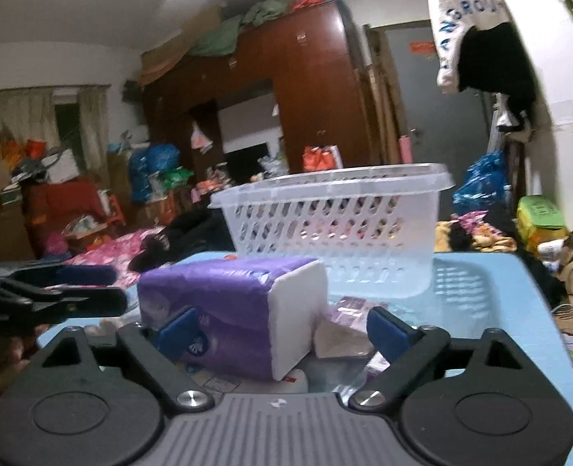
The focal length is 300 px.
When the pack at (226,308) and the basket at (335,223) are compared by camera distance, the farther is the basket.
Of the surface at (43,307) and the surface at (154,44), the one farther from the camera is the surface at (154,44).
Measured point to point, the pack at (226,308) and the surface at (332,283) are 16.6 centimeters apart.
